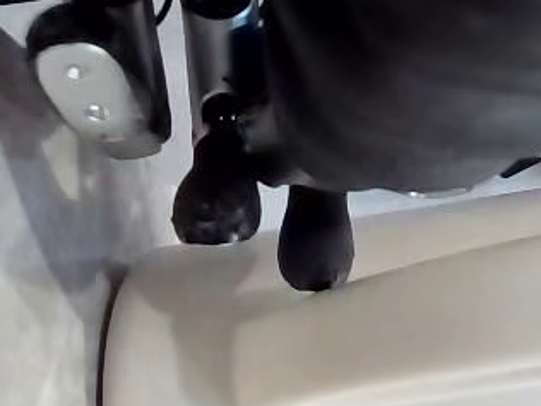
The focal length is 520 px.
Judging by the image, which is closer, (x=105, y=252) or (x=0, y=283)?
(x=0, y=283)

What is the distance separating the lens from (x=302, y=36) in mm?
63

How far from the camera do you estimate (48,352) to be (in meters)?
0.10

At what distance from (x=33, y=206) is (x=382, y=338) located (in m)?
0.07

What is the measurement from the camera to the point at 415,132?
0.07 metres

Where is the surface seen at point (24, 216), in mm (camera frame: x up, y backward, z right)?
(-3, -92, -42)

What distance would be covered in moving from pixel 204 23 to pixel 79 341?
0.07 metres

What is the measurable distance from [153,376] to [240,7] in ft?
0.28

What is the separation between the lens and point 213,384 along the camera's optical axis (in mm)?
122

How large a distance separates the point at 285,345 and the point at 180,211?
0.04m

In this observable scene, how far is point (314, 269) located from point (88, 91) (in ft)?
0.19

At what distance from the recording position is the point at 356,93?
2.52 inches

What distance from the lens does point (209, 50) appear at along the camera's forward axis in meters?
0.12

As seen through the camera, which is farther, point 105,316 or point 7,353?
point 105,316

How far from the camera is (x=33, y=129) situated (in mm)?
100

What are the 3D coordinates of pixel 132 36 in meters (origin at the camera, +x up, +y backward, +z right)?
(0.030, -0.096, -0.025)

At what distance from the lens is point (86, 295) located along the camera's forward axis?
12.0 cm

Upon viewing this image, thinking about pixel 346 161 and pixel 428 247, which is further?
pixel 428 247

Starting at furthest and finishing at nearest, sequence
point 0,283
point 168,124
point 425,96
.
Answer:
1. point 168,124
2. point 0,283
3. point 425,96

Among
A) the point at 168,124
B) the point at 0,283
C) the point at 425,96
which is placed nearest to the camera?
the point at 425,96

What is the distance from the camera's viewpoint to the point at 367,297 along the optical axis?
0.380 ft

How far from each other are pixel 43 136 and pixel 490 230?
0.338 feet

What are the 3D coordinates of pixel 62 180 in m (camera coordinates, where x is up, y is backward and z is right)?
(0.004, -0.110, -0.042)
